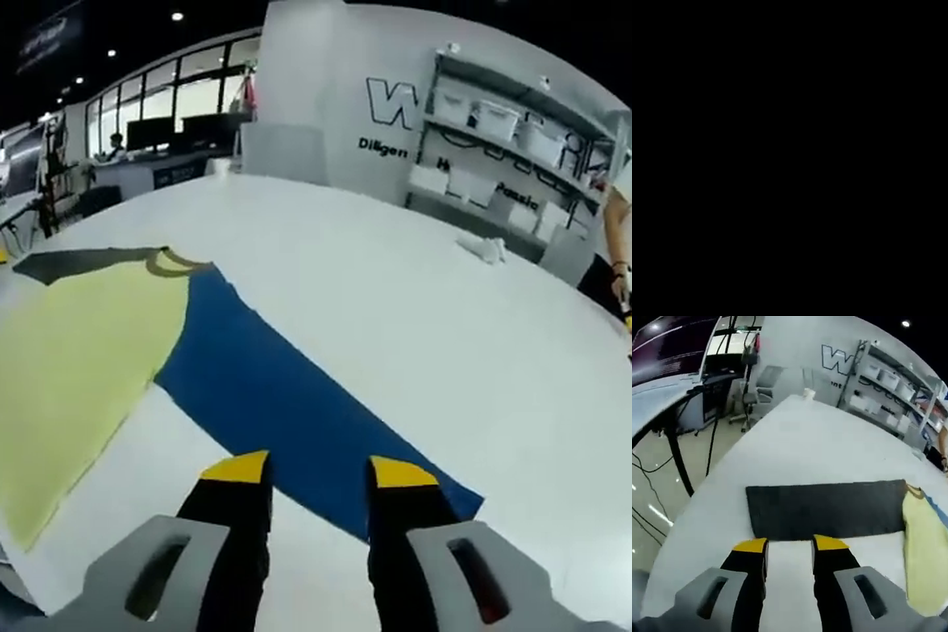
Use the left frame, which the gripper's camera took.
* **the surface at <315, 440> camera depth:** 214 mm
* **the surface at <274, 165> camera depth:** 1153 mm
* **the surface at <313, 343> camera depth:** 308 mm
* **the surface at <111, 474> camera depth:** 152 mm
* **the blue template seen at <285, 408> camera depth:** 235 mm
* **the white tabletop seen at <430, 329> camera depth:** 356 mm
